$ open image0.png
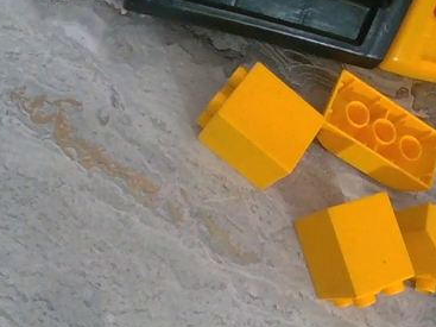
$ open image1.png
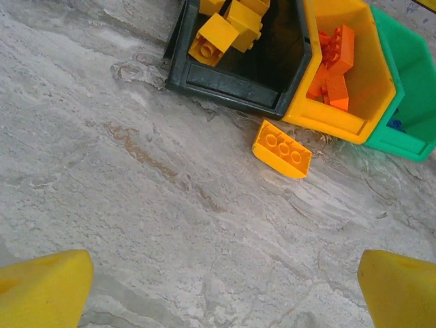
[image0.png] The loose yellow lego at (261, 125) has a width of 4.3 centimeters.
